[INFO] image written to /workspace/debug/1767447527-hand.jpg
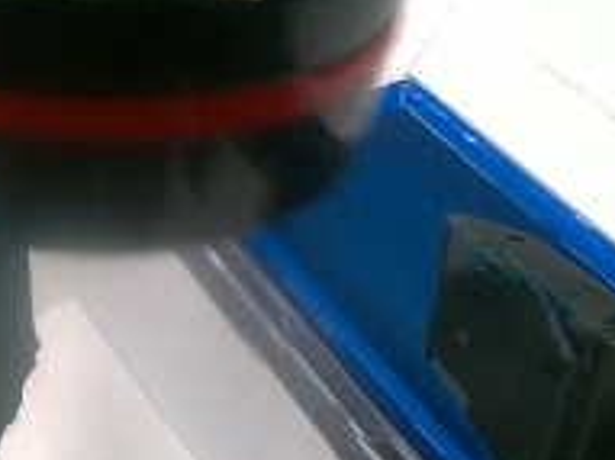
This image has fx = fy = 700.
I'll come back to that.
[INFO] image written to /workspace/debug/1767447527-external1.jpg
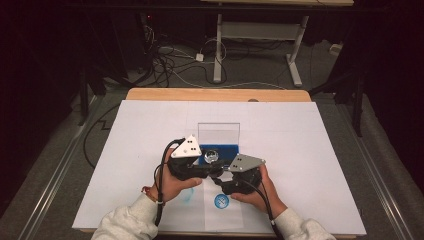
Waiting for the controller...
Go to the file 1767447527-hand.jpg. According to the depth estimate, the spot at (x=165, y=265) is 176 millimetres from the camera.
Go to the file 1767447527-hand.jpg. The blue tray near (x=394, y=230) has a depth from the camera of 182 millimetres.
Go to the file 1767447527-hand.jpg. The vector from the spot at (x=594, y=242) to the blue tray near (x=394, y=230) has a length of 50 millimetres.
